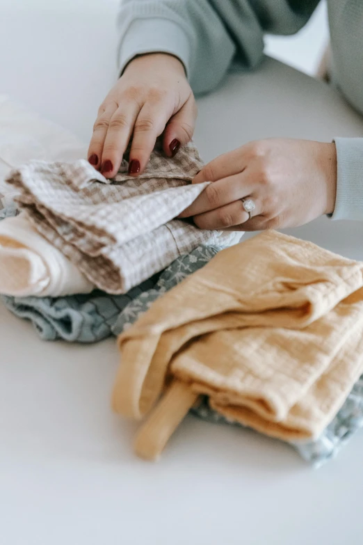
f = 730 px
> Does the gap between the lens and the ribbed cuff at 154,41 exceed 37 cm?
Yes.
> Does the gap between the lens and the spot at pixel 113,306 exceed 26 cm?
Yes.
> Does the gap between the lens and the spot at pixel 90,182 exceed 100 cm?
No.
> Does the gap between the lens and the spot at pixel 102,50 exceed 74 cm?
Yes.
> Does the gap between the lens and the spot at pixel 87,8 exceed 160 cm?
No.
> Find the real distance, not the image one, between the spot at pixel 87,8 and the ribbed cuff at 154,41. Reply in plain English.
Roughly 27.1 cm.
